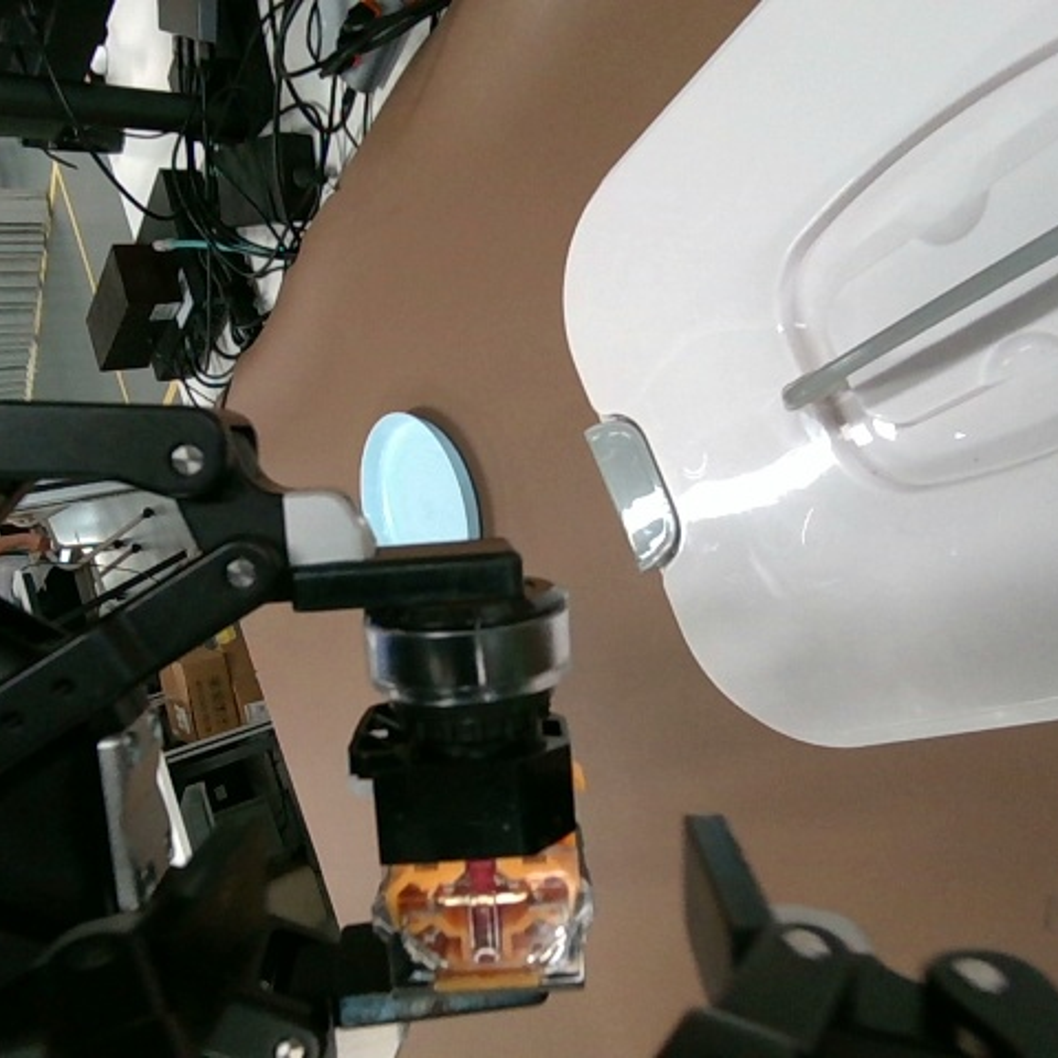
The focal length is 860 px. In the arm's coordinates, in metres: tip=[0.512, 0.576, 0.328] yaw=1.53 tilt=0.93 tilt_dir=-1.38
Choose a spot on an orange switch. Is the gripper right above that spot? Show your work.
Orange switch: at (470, 761)
Spot straight below the gripper: (471, 843)
Gap right in the image ≈ 0.002 m
Gap up in the image ≈ 0.018 m
Image right, in the arm's axes = (cos(yaw), sin(yaw)) = (cos(1.53), sin(1.53)) = (0.041, 0.999)
Image up, in the arm's axes = (-sin(yaw), cos(yaw)) = (-0.999, 0.041)
Move = gap right * image right + gap up * image up = 0.002 * (0.041, 0.999) + 0.018 * (-0.999, 0.041) = (-0.018, 0.003) m
Goal = tip + move = (0.512, 0.576) + (-0.018, 0.003) = (0.494, 0.579) m
Distance to move = sqrt((-0.018)^2 + 0.003^2) = 0.018 m
Lined up (within 0.02 m)? 0.018 < 0.02, so yes
